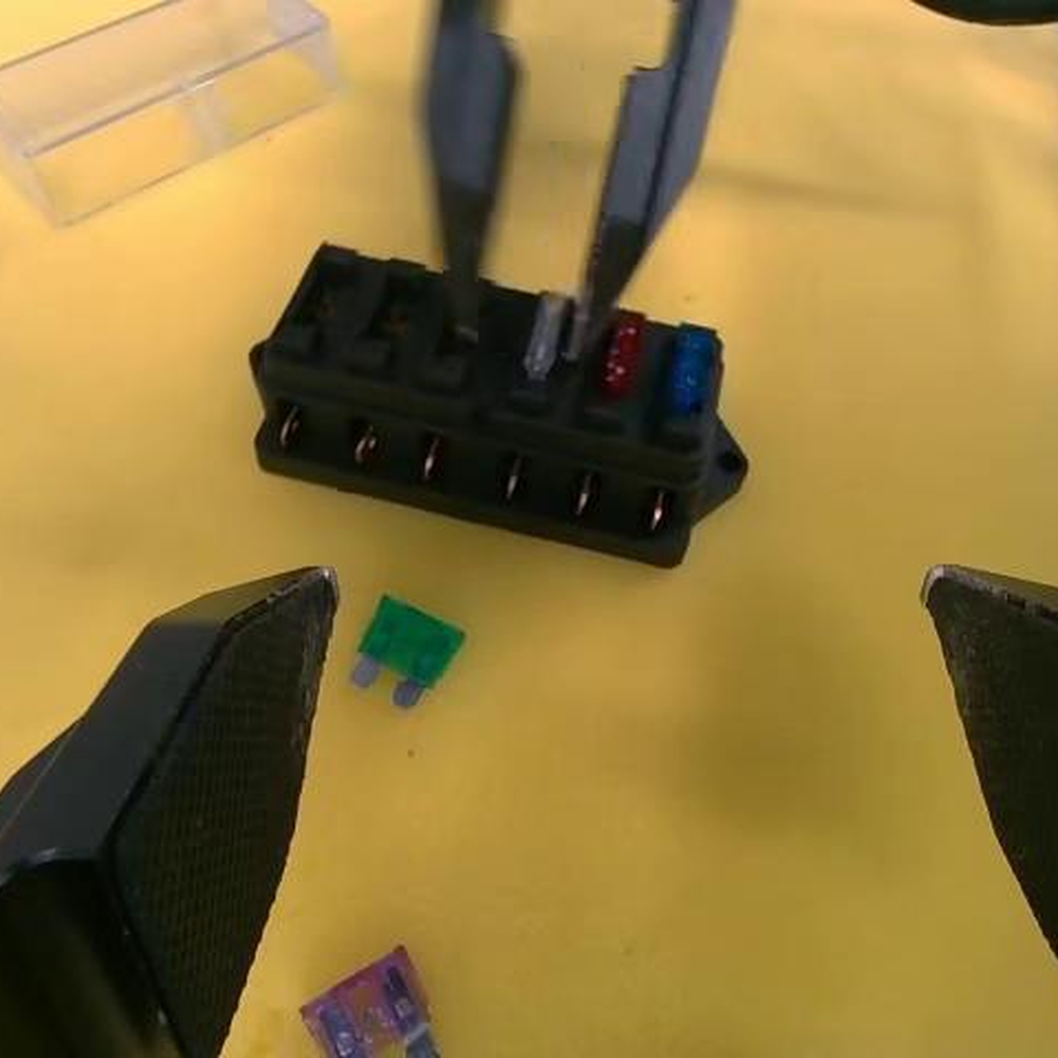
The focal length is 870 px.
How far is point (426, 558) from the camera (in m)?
0.183
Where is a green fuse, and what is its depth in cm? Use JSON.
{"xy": [411, 644], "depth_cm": 16.8}
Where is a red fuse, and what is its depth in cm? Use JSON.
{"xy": [620, 355], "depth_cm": 16.8}
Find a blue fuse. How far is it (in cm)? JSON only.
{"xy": [693, 371], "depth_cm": 16.7}
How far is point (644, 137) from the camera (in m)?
0.150
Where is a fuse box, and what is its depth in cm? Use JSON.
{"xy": [499, 411], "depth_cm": 16.5}
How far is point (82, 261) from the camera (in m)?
0.222
